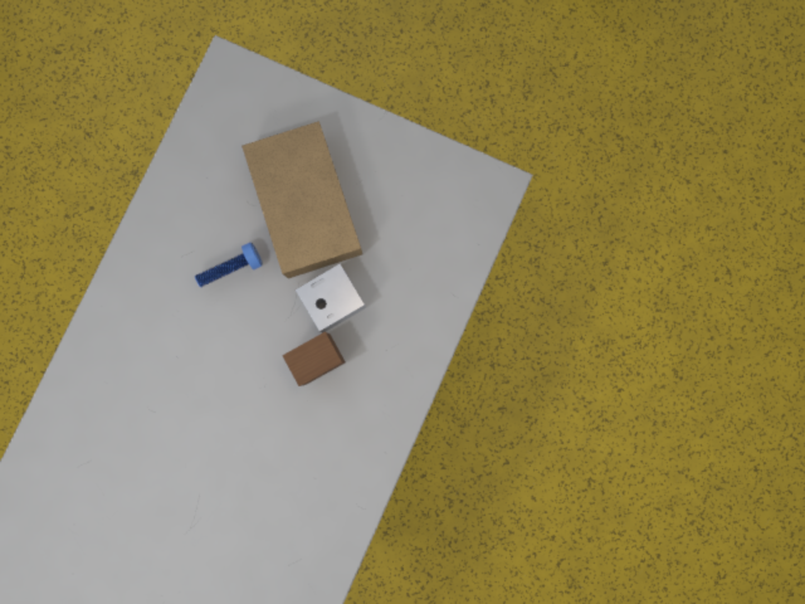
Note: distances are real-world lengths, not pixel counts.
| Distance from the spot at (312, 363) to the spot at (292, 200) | 9 inches |
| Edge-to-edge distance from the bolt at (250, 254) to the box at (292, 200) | 1 inch |
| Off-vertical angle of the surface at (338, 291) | 90° |
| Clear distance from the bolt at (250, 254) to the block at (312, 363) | 5 inches |
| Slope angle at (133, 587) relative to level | 0° |
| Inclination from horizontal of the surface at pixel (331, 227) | 0° |
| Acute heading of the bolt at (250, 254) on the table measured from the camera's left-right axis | 26° |
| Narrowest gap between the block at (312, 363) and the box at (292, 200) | 4 inches |
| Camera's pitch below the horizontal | 84° |
